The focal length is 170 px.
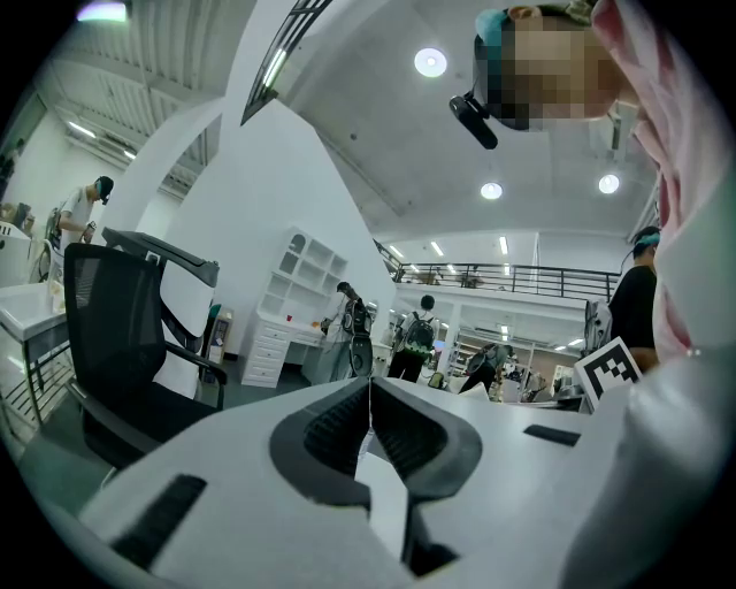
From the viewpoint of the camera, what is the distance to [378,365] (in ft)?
10.293

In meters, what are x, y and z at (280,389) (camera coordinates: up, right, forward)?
(-1.088, -0.976, 1.673)

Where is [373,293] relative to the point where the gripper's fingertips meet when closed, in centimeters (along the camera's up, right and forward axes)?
(2.8, 10.8, 320.6)

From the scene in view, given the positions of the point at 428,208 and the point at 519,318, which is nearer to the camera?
the point at 519,318

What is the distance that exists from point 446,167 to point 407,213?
107.21 inches

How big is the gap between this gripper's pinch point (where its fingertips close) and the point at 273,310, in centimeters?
216.5

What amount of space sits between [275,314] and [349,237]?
164.6 cm

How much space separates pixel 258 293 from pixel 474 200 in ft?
20.691

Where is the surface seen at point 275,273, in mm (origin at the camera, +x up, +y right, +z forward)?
(226, -1068, 1874)

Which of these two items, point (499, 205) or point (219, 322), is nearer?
point (219, 322)

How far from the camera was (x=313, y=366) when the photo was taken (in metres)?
2.271

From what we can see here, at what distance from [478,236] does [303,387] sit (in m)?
7.047

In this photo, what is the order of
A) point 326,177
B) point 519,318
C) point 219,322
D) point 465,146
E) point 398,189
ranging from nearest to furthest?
point 219,322 → point 326,177 → point 465,146 → point 519,318 → point 398,189

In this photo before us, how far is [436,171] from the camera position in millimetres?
4381

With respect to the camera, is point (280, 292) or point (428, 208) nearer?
point (280, 292)

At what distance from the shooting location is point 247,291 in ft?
6.038

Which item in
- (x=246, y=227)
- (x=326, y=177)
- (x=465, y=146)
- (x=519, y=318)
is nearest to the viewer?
(x=246, y=227)

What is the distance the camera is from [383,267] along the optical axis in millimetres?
3461

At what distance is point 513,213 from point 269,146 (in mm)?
6499

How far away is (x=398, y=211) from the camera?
263.78 inches

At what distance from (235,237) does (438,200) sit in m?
6.074

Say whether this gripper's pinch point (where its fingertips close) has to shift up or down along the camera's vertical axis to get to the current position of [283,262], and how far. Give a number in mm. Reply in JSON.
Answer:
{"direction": "up", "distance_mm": 414}

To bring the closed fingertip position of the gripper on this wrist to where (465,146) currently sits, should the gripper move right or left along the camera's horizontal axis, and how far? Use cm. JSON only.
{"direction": "right", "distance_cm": 247.0}

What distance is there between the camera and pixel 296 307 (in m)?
2.186

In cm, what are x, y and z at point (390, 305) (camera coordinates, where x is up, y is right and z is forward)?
(-28.2, 51.1, 375.8)

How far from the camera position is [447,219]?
18.908 ft

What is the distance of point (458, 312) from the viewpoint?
4.340m
